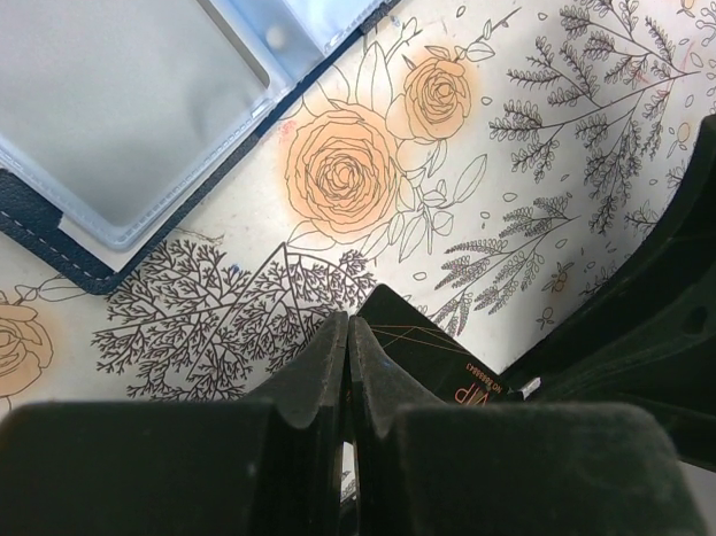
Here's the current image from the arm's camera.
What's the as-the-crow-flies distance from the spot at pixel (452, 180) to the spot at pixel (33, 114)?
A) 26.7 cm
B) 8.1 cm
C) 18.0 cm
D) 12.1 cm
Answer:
D
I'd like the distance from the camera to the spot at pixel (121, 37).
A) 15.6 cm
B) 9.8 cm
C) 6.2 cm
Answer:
B
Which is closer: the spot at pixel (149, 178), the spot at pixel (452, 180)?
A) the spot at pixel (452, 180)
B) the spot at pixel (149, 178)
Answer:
B
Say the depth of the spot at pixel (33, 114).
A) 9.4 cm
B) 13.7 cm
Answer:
A
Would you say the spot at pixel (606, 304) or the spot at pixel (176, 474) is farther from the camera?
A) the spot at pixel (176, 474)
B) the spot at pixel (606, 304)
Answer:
B
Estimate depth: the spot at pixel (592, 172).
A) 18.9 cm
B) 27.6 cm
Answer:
A
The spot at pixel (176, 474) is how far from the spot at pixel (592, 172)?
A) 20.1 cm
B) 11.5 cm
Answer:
A
